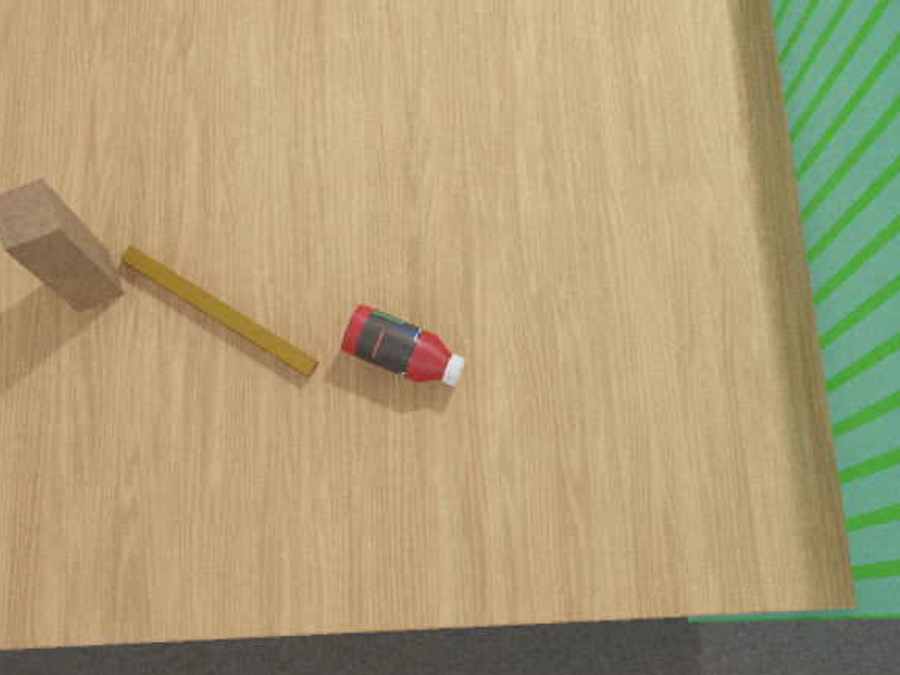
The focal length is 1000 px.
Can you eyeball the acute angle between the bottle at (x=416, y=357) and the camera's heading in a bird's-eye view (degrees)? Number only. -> 66
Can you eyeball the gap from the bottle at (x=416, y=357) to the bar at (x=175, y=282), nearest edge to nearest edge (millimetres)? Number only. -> 28
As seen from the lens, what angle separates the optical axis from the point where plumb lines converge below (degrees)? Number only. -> 16
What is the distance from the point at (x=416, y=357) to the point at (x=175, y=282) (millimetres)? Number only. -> 272
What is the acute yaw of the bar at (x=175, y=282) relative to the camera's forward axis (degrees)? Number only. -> 57
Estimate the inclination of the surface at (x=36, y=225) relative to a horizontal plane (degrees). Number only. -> 0
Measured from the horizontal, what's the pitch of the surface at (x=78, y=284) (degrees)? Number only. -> 90
